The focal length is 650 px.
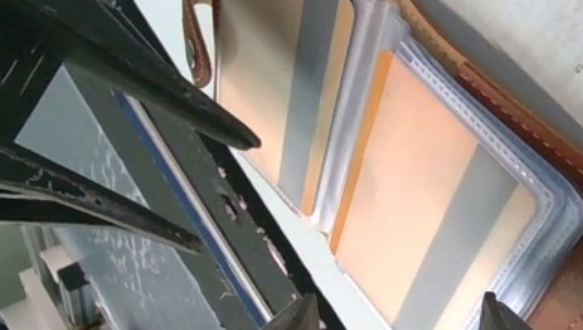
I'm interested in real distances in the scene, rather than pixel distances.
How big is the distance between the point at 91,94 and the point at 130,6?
11.5 centimetres

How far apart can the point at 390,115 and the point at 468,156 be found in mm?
27

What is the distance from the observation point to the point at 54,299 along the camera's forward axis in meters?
0.993

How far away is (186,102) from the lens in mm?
185

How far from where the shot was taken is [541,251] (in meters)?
0.131

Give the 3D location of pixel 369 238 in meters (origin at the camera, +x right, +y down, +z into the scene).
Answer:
(0.024, 0.022, 0.191)

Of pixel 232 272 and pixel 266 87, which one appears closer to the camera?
pixel 266 87

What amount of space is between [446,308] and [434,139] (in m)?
0.049

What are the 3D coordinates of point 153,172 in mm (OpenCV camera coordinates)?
(-74, 5, 376)

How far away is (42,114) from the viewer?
0.583 meters

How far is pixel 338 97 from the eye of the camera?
0.595 ft

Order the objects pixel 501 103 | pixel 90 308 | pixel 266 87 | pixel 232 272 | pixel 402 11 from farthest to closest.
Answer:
pixel 90 308, pixel 232 272, pixel 266 87, pixel 402 11, pixel 501 103

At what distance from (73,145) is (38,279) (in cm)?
56.9

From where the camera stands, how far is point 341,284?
9.67 inches

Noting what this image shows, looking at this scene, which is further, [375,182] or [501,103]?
[375,182]

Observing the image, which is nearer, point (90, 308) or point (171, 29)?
point (171, 29)

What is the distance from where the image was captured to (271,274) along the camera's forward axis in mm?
294

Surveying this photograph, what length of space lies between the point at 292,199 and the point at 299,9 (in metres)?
0.073

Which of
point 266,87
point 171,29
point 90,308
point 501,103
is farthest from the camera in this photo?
point 90,308

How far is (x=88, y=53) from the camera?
0.596 feet

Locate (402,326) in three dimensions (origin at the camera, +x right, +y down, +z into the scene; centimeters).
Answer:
(3.4, 4.9, 19.2)

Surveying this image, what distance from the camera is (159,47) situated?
1.017 feet
